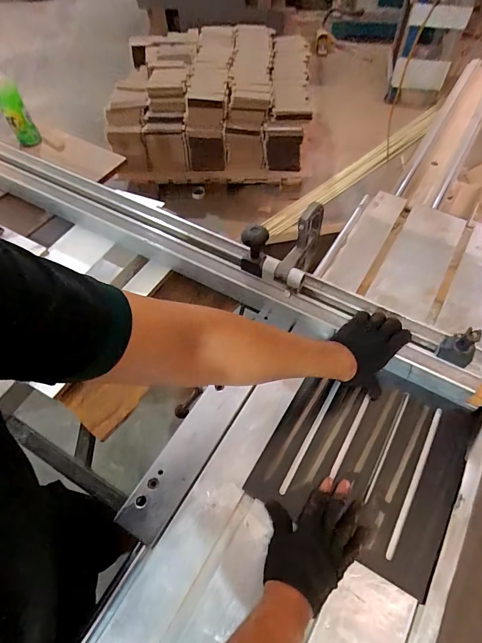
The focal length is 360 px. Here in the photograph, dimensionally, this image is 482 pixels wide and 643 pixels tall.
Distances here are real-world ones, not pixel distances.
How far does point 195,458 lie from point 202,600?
0.648 ft

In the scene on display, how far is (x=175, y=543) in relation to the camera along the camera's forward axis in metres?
0.521

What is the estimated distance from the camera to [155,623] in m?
0.467

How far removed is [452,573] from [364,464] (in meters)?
0.185

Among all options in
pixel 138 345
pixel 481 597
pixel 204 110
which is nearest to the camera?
pixel 138 345

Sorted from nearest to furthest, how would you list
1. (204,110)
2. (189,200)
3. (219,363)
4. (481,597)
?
(219,363)
(481,597)
(204,110)
(189,200)

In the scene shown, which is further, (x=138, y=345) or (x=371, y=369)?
(x=371, y=369)

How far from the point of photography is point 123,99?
2097 mm

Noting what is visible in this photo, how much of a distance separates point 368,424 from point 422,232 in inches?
20.62

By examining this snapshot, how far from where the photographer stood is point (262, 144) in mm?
2143

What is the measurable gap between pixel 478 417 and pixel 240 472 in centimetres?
42.4

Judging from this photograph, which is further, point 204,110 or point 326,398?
point 204,110

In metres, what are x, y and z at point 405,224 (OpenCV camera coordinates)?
(0.401, -0.233, 0.876)

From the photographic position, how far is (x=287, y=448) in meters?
0.581

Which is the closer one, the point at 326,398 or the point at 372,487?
the point at 372,487

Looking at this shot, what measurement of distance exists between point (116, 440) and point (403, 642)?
118.0cm

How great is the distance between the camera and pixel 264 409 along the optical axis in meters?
0.632

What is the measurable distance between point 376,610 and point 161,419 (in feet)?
3.515

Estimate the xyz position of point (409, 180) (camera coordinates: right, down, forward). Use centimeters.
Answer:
(50.3, -41.5, 108.4)

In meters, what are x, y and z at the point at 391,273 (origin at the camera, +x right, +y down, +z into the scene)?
(0.331, -0.103, 0.787)

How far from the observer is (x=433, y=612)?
454mm

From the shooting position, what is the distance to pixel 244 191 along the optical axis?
237.7 cm

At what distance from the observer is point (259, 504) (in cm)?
54.1
